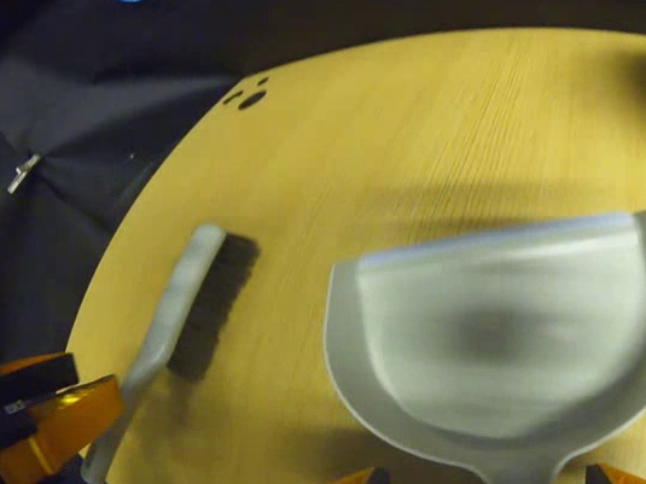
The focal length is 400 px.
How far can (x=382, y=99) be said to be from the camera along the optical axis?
1.328ft

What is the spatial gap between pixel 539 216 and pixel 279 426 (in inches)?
9.51

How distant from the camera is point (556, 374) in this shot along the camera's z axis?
0.516ft

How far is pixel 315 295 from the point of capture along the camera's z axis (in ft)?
0.92

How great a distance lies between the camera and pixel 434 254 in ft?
0.72

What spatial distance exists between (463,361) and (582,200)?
15.5 centimetres

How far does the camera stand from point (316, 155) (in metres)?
0.39

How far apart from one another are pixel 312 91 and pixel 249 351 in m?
0.38

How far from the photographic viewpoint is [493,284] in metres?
0.20

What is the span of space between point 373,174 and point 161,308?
21.6cm

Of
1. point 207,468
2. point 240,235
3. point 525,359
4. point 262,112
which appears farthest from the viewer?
point 262,112

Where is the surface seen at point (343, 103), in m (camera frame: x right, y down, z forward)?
(0.010, -0.184, 0.434)

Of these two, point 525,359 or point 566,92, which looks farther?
point 566,92

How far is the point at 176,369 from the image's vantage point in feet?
1.05

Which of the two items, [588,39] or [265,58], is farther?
[265,58]

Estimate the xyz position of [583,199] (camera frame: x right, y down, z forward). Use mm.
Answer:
(175, -41, 223)

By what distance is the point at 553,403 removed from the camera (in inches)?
5.86

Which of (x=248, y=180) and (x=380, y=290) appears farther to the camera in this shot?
(x=248, y=180)

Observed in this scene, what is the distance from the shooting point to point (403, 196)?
0.986 feet

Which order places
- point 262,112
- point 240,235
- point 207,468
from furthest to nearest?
point 262,112
point 240,235
point 207,468

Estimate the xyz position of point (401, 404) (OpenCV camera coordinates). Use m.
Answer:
(0.039, 0.101, 0.191)

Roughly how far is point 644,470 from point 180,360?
0.36 metres

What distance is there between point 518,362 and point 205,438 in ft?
0.81
